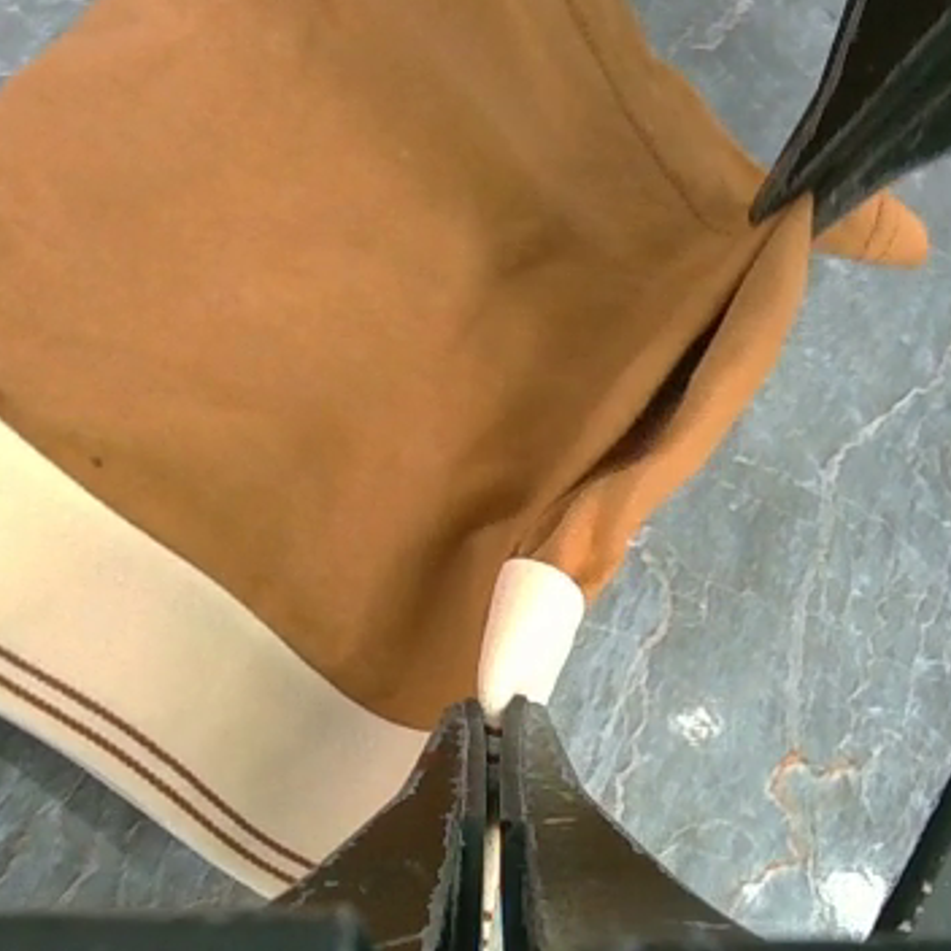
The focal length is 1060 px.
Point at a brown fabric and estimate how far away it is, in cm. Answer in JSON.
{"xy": [341, 249], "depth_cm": 20.5}
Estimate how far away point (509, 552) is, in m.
0.19
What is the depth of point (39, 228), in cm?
17.8
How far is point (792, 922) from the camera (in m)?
0.23
